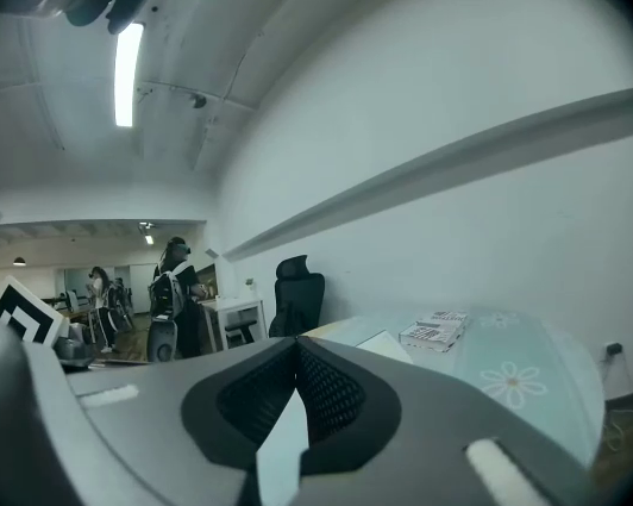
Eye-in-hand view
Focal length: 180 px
how far away is the spot at 233,195 from the camera in this shot
A. 1.37 m
B. 2.25 m
-> B.
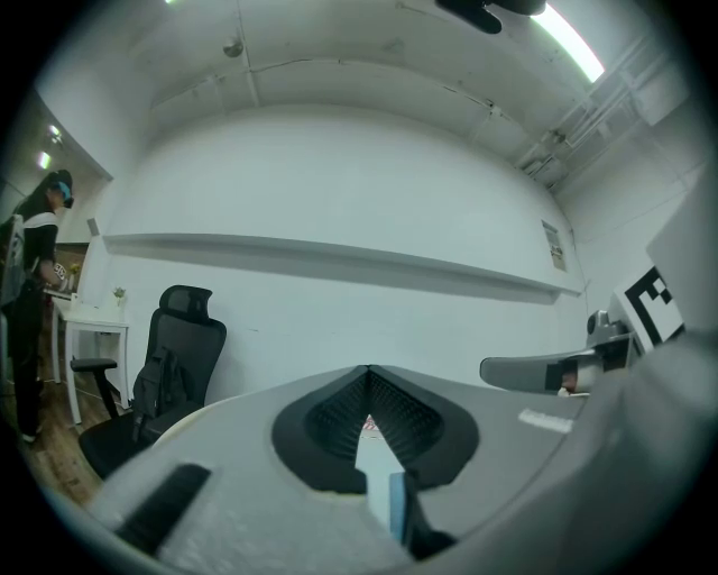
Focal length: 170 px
how far away is the spot at 435,234 from the camera in this shot
A. 0.95 m
B. 0.64 m
C. 0.43 m
D. 0.29 m
-> A.
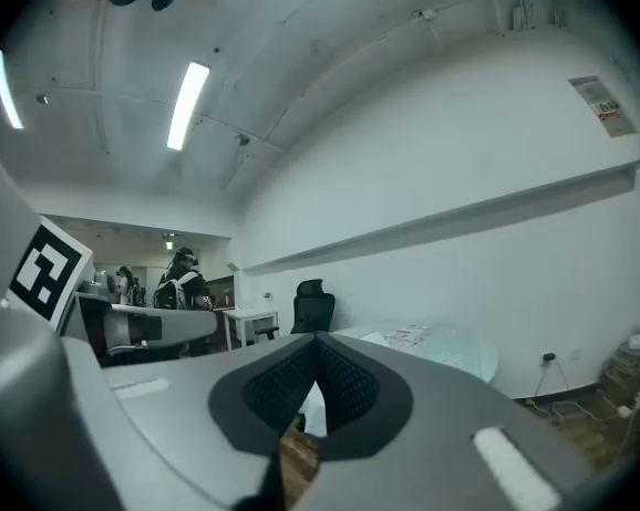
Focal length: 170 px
how far away is the spot at 209,173 from the camera in this shot
A. 1.48 m
B. 2.59 m
C. 4.52 m
D. 7.91 m
-> B.
